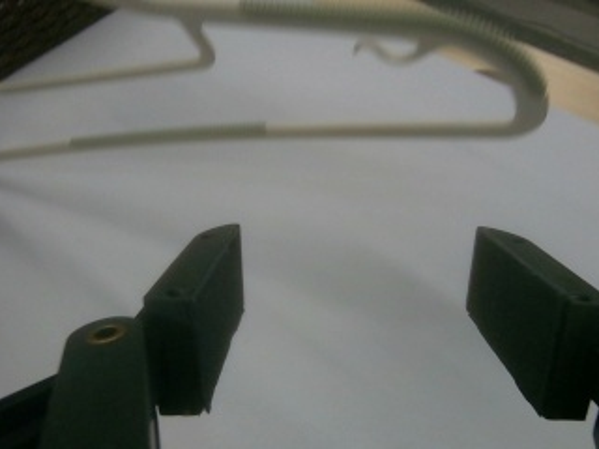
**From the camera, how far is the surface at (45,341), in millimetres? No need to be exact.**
272 mm

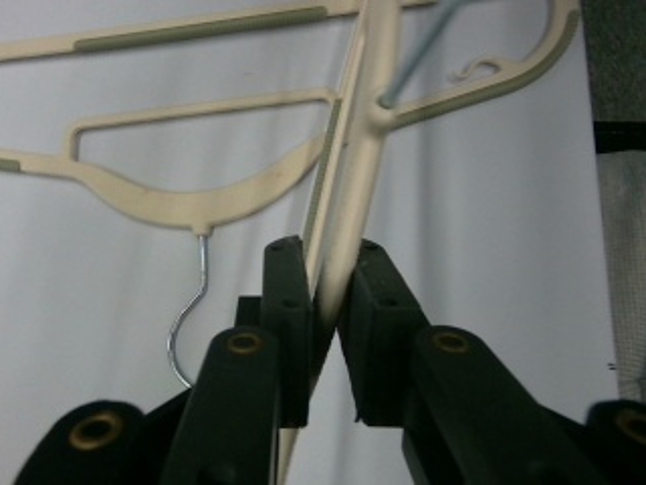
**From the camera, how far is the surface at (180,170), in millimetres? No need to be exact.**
227 mm

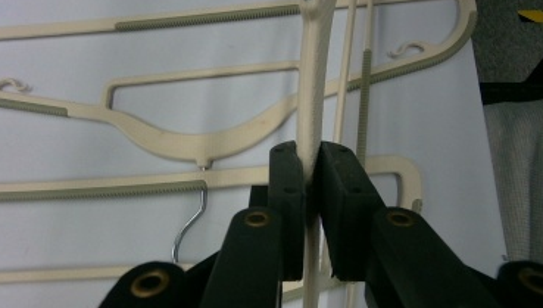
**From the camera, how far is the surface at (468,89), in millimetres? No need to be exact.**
220 mm

